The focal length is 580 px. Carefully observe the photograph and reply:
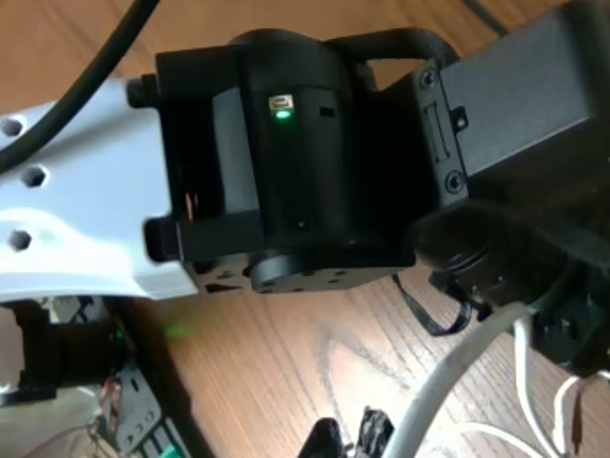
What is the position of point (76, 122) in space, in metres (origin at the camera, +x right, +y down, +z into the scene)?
(-0.065, -0.030, 0.170)

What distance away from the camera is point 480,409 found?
15.35 inches

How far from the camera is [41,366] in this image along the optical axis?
0.507 m

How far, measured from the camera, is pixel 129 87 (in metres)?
0.176

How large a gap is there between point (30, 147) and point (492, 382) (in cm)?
33.1

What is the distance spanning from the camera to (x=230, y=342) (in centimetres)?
52.9

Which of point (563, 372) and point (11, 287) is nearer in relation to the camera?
point (11, 287)

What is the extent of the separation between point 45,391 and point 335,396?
0.859 ft

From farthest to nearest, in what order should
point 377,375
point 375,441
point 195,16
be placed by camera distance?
point 195,16
point 377,375
point 375,441

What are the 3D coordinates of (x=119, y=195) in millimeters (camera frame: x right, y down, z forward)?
(-52, -9, 165)

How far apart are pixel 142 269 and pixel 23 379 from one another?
39.4cm

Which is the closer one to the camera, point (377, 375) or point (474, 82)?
point (474, 82)

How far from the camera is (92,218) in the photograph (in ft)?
0.532

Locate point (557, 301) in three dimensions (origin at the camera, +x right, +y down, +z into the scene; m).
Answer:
(0.118, 0.034, 0.259)

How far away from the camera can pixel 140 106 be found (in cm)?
17.7

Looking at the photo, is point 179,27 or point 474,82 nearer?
point 474,82

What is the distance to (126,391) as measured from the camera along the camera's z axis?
565mm

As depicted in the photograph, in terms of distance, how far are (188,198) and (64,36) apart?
676 mm

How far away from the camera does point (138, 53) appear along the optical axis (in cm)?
65.6

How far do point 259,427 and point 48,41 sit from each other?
1.878 ft

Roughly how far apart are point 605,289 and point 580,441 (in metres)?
0.155

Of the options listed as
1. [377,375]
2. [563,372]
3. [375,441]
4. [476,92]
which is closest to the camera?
[375,441]

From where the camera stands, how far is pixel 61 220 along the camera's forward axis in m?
0.161
